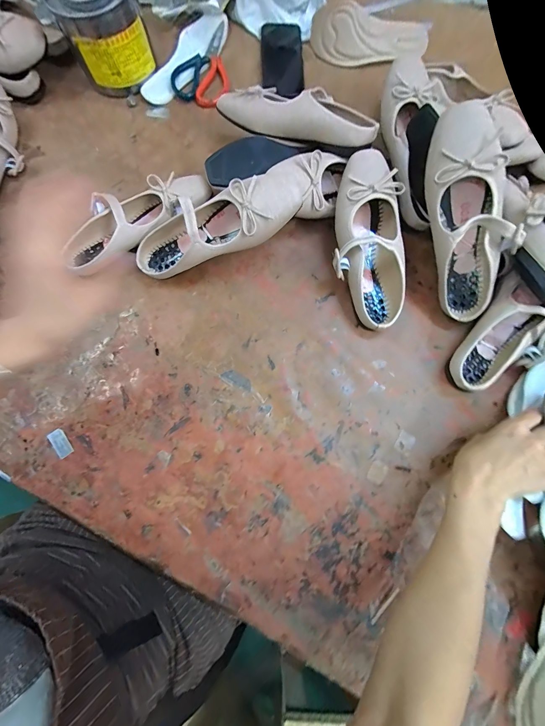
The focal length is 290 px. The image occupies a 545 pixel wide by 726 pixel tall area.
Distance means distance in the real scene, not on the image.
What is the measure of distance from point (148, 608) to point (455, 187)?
2.247 feet

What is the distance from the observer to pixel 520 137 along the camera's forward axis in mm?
407

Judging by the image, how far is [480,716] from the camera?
1.027 feet

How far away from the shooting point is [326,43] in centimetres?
55.0

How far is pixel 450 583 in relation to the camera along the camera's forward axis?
27.0 centimetres

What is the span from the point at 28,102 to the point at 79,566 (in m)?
0.797

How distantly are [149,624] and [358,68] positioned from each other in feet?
3.209

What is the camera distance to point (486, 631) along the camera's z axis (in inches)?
13.26

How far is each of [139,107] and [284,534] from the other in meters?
0.751

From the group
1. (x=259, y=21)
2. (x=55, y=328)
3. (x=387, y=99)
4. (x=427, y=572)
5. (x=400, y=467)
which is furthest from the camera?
(x=259, y=21)

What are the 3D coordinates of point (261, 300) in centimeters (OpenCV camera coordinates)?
(-1.6, -9.5, 43.7)

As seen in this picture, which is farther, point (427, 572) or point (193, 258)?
point (193, 258)

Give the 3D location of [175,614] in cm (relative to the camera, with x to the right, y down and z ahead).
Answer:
(-13.3, 34.5, 39.0)

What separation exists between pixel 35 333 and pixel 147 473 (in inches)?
8.69

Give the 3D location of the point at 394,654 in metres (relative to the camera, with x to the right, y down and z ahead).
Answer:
(0.109, 0.262, 0.256)

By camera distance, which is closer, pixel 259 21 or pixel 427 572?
pixel 427 572

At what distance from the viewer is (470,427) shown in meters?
0.385

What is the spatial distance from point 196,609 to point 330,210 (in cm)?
60.2

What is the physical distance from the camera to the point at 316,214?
42.2 cm

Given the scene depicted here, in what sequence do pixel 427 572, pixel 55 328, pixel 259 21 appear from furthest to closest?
pixel 259 21 → pixel 427 572 → pixel 55 328

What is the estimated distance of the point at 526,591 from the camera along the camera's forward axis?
0.335 metres

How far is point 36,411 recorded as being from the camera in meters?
0.407

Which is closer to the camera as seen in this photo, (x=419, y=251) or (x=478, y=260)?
(x=478, y=260)
